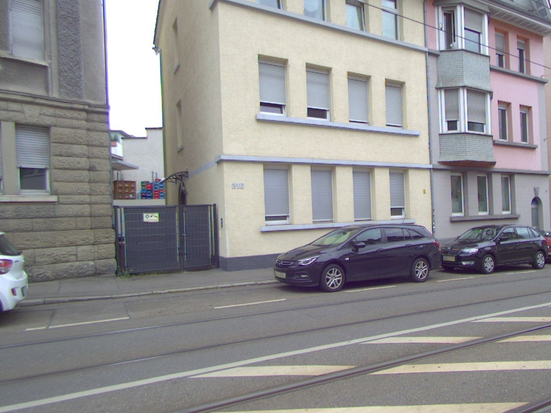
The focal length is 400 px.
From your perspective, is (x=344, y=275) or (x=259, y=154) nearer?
(x=344, y=275)

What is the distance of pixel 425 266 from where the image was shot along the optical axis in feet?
32.9

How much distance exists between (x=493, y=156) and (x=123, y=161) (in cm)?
2502

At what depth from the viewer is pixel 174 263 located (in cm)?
1198

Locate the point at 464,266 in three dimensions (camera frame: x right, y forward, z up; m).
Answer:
(6.16, 12.28, -1.89)

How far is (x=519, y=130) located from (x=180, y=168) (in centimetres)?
1724

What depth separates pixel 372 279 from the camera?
10.1m

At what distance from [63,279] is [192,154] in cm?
626

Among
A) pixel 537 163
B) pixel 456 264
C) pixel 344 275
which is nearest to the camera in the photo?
pixel 344 275

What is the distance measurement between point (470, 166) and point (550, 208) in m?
9.23

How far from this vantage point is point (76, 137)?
10743 millimetres

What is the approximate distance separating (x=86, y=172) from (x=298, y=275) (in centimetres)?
620

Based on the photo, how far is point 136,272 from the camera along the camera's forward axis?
11590 millimetres

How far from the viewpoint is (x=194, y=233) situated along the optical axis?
1223 cm

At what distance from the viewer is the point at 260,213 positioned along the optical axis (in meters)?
12.3

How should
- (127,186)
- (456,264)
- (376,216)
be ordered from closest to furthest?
1. (456,264)
2. (376,216)
3. (127,186)

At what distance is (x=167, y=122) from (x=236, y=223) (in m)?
9.21

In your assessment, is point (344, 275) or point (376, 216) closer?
point (344, 275)

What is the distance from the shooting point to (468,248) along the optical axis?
444 inches

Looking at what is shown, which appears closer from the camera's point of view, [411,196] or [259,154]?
[259,154]

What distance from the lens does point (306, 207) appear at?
1303cm

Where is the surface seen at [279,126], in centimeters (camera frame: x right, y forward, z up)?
(16, 1271, 246)

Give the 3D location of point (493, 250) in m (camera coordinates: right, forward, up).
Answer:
(6.62, 11.37, -1.30)
